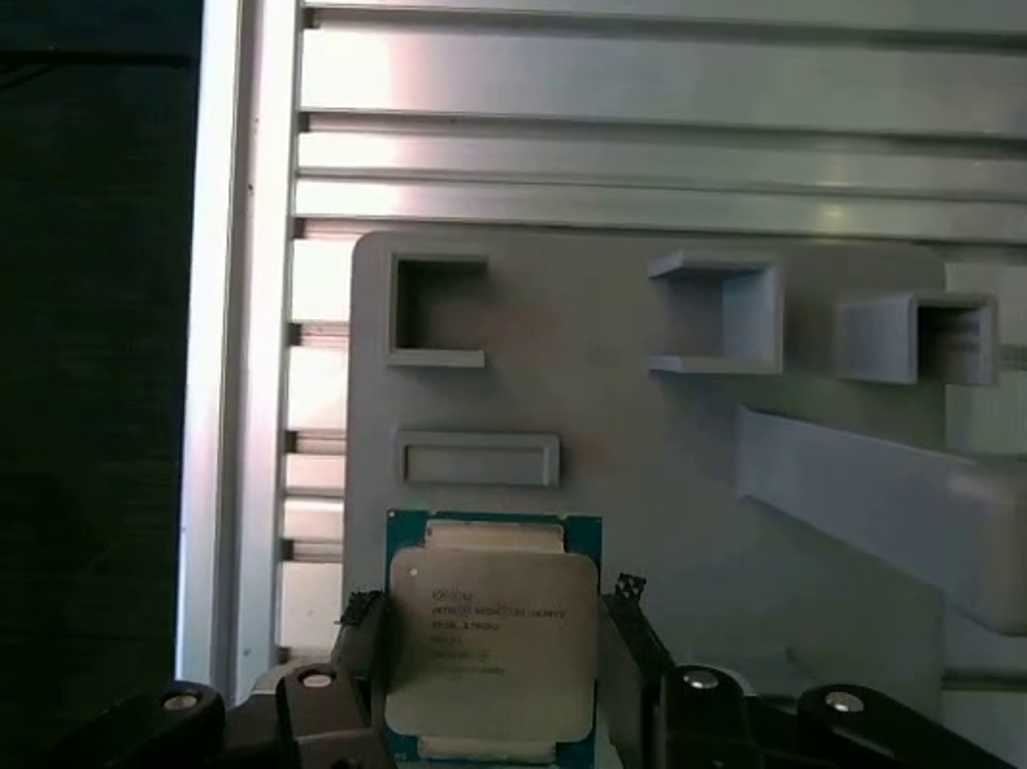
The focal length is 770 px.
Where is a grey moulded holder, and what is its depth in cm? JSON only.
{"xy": [724, 297], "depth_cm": 27.5}
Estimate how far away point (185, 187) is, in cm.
113.2
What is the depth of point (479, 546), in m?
0.158
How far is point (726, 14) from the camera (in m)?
0.286
